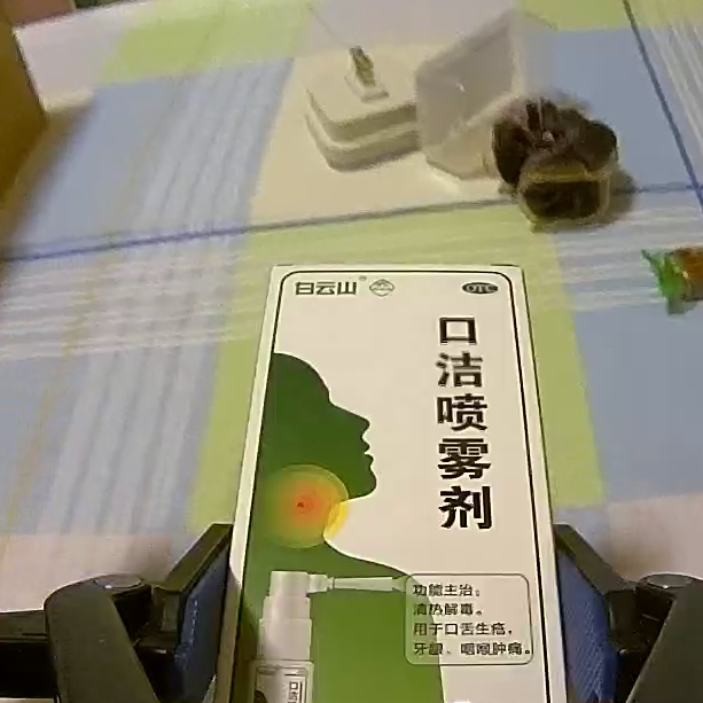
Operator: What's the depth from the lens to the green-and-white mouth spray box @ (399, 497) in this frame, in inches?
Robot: ~5 inches
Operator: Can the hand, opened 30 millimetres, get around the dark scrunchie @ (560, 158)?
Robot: no
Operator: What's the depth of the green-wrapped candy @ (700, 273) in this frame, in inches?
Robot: ~14 inches
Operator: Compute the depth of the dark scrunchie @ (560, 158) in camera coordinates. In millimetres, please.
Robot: ~377 millimetres
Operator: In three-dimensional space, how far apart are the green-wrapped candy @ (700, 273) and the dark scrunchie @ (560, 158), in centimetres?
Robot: ~8 centimetres
